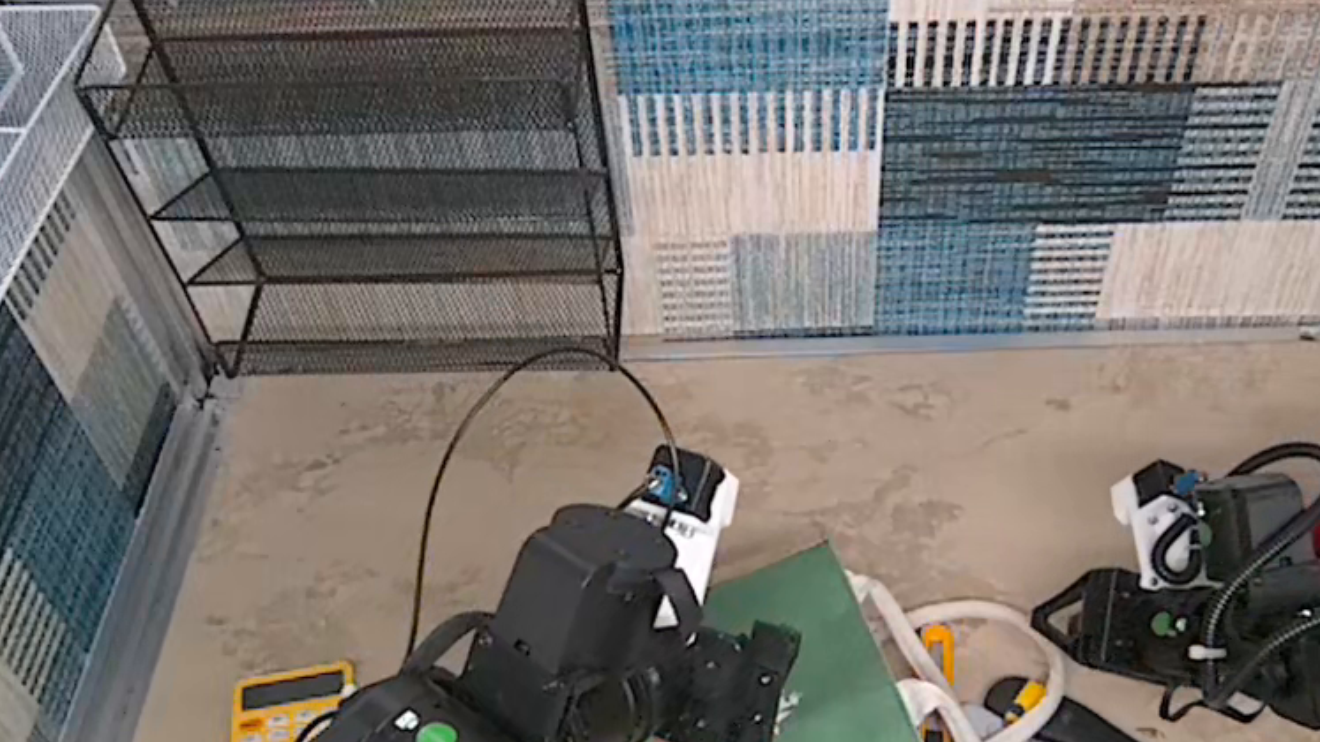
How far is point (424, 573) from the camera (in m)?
0.64
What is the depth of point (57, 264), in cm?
105.3
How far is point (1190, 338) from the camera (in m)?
1.26
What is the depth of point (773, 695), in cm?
67.7
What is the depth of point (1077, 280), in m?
1.23
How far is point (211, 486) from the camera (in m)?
1.16
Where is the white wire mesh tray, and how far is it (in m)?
(20, 87), 0.937 m
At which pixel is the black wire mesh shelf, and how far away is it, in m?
(334, 168), 1.114 m
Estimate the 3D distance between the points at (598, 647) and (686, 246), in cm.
67.9
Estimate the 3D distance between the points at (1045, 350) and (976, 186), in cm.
18.7
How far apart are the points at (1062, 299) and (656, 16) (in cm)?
46.5
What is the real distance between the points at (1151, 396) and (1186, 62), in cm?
28.8
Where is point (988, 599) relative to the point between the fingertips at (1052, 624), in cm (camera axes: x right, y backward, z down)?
-3.6, -7.0, -1.2
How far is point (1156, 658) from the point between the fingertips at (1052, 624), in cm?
11.9
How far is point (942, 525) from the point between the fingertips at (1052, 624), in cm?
15.9
